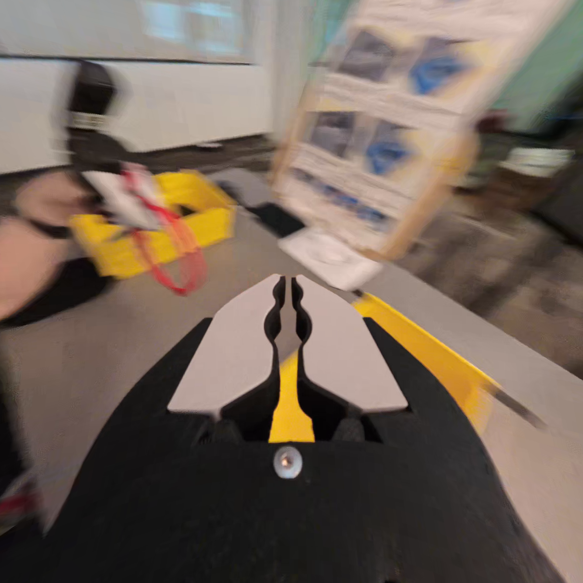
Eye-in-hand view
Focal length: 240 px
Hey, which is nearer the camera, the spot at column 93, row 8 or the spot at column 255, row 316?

the spot at column 255, row 316

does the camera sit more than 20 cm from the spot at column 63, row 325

yes

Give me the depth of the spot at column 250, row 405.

6.8 cm

